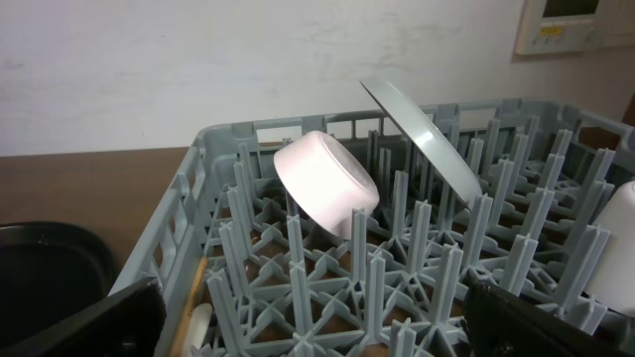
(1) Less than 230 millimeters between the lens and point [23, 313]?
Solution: no
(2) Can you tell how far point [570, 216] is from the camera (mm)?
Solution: ~365 millimeters
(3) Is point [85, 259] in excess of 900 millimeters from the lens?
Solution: no
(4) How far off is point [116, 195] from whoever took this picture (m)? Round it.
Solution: ~0.50 meters
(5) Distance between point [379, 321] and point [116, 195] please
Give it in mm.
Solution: ~446 millimeters
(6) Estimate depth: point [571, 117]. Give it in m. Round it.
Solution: ~0.41 meters
